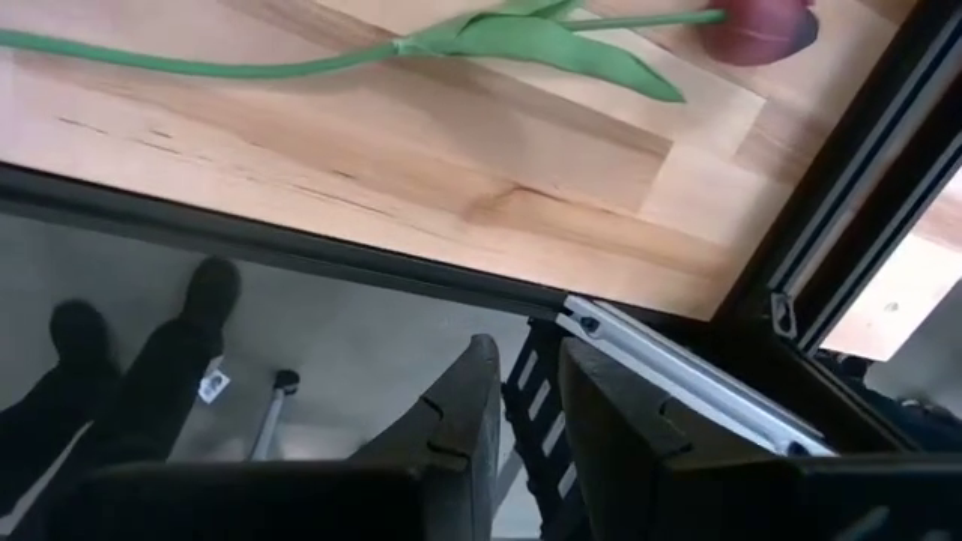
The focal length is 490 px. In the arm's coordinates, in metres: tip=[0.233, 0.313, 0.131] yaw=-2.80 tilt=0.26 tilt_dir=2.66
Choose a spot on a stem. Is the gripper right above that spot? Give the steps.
Stem: pixel (21, 39)
Spot straight below the gripper: (462, 159)
Error right in the image ≈ -0.156 m
Error up in the image ≈ 0.052 m
Image right, in the arm's axes = (cos(yaw), sin(yaw)) = (cos(-2.80), sin(-2.80)) = (-0.942, -0.335)
Image up, in the arm's axes = (-sin(yaw), cos(yaw)) = (0.335, -0.942)
Move = error right * image right + error up * image up = -0.156 * (-0.942, -0.335) + 0.052 * (0.335, -0.942) = (0.164, 0.003) m
New position = tip + move = (0.233, 0.313) + (0.164, 0.003) = (0.397, 0.316) m
Distance to move = sqrt(0.164^2 + 0.003^2) = 0.164 m
Lined up (within 0.02 m)? 0.164 >= 0.02, so no
